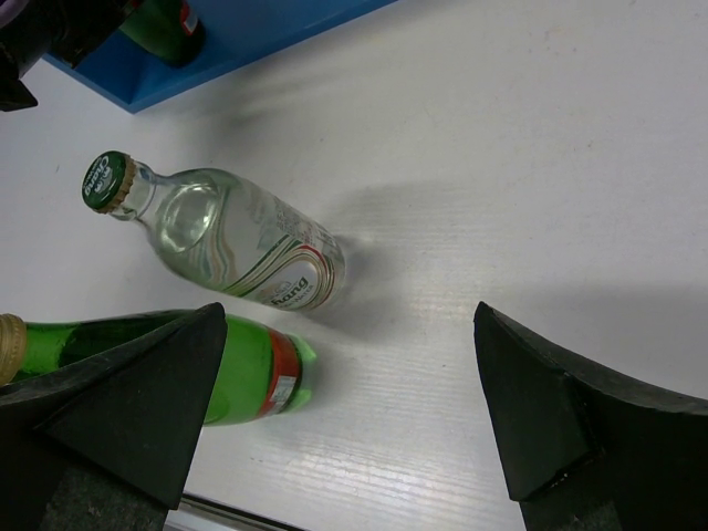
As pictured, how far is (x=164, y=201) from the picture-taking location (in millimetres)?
184

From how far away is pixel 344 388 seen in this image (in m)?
0.288

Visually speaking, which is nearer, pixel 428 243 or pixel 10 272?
pixel 428 243

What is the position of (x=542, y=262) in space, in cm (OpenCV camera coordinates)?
(10.4, 0.0, 25.2)

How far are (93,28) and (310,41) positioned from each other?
178 millimetres

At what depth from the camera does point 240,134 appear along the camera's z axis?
15.84 inches

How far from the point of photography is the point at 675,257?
0.731 feet

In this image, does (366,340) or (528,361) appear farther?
(366,340)

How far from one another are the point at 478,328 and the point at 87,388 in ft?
0.362

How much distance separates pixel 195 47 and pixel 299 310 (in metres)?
0.324

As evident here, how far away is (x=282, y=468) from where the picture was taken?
29.2 centimetres

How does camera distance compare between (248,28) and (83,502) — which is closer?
(83,502)

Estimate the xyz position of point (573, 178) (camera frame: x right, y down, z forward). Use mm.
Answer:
(125, -50, 257)

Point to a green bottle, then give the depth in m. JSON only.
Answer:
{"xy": [246, 371], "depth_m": 0.254}

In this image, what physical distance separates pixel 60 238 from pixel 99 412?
51.8 centimetres

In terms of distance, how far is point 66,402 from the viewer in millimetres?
72

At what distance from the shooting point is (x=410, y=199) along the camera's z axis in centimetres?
30.3

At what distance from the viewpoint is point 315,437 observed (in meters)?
0.288
